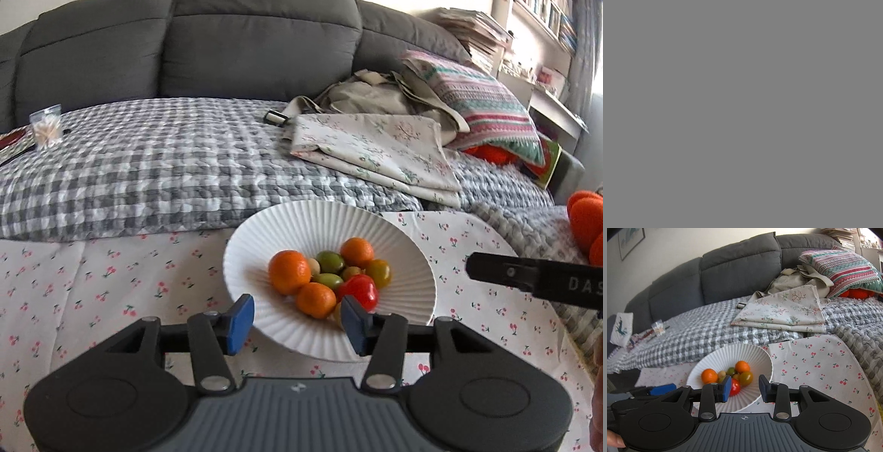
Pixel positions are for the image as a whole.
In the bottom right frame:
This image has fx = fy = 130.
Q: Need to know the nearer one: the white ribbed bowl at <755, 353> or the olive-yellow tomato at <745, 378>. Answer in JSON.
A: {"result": "olive-yellow tomato"}
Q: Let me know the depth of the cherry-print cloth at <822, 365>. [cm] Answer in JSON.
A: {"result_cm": 25.7}
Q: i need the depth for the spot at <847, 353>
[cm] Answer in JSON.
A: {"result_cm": 23.4}
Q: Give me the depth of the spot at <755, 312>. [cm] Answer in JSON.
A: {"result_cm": 44.4}
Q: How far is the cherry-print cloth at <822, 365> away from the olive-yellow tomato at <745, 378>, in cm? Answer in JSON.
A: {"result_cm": 18.0}
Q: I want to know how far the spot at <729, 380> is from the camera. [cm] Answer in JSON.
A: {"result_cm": 12.1}
